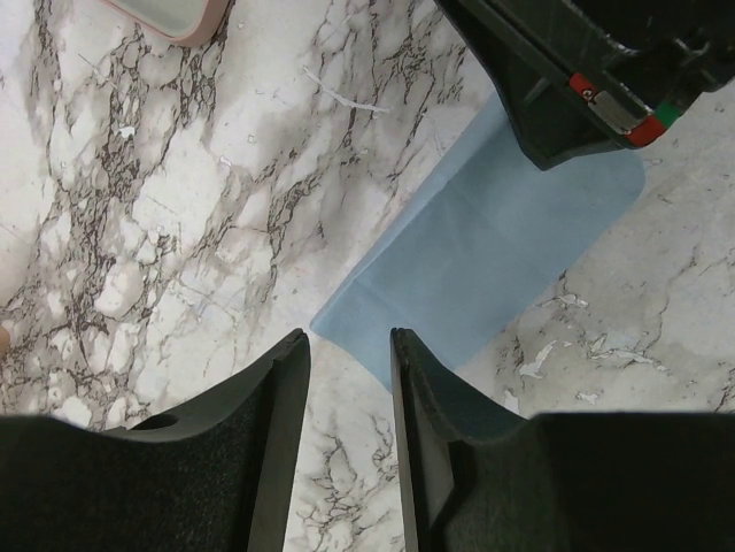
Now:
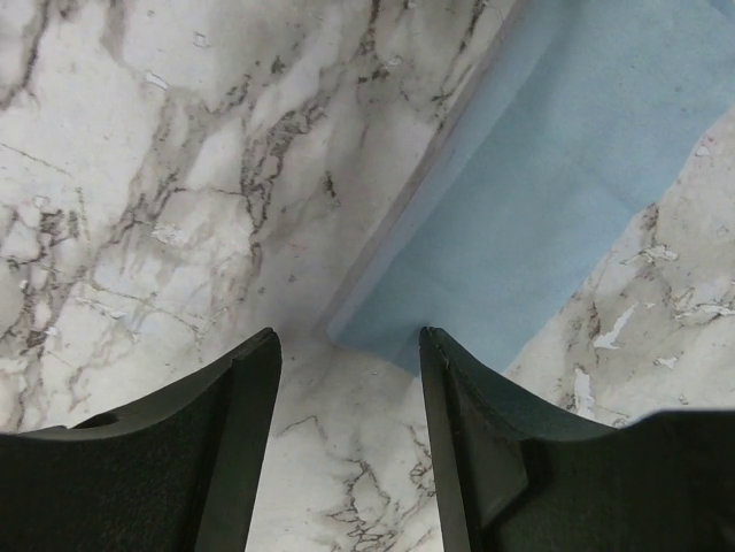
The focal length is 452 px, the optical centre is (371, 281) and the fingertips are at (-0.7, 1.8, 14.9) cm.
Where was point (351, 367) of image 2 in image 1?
[331, 361]
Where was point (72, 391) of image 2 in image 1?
[161, 351]
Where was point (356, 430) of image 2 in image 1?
[333, 412]
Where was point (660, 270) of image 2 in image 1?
[573, 315]
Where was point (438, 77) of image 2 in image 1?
[392, 162]
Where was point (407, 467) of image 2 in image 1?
[370, 451]
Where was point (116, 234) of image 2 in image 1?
[195, 251]
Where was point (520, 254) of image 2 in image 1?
[455, 292]
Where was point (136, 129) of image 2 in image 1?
[212, 189]
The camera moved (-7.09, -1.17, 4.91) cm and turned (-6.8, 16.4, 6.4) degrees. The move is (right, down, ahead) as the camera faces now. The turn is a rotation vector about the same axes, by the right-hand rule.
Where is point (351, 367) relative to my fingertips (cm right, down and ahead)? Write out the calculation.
In image 1: (331, 361)
Lens distortion: small
Corrected for the turn = (331, 361) rotated by (6.8, -16.4, -6.4) degrees = (202, 321)
Shift in x = 202 - 351 = -149 px
Pixels from centre = 202 - 371 = -169 px
Depth = (focal length × move right - pixels from centre × move ahead) / shift = (452 × (-7.09) - (-169) × 4.91) / (-149) = (-3204.68 - (-829.79)) / (-149) = -2374.89 / (-149) = 15.9 cm
Right of the camera = (x - centre x) × depth / focal length = (351 - 371) × 15.9 / 452 = -0.7 cm
Down from the camera = (y - centre y) × depth / focal length = (367 - 281) × 15.9 / 452 = 3.0 cm
From the fingertips = (right, down, depth) - fingertips = (-0.7, 3.0, 15.9) - (-0.7, 1.8, 14.9) = (0.0, 1.2, 1.0) cm
Between the fingers? maybe
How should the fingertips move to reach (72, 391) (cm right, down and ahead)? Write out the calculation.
In image 1: (161, 351)
Lens distortion: small
Corrected for the turn = (161, 351) rotated by (6.8, -16.4, -6.4) degrees = (-12, 340)
Shift in x = -12 - 72 = -84 px
Pixels from centre = -12 - 371 = -383 px
Depth = (focal length × move right - pixels from centre × move ahead) / shift = (452 × (-7.09) - (-383) × 4.91) / (-84) = (-3204.68 - (-1880.53)) / (-84) = -1324.15 / (-84) = 15.8 cm
Right of the camera = (x - centre x) × depth / focal length = (72 - 371) × 15.8 / 452 = -10.5 cm
Down from the camera = (y - centre y) × depth / focal length = (391 - 281) × 15.8 / 452 = 3.8 cm
From the fingertips = (right, down, depth) - fingertips = (-10.5, 3.8, 15.8) - (-0.7, 1.8, 14.9) = (-9.8, 2.0, 0.9) cm
Between the fingers? no
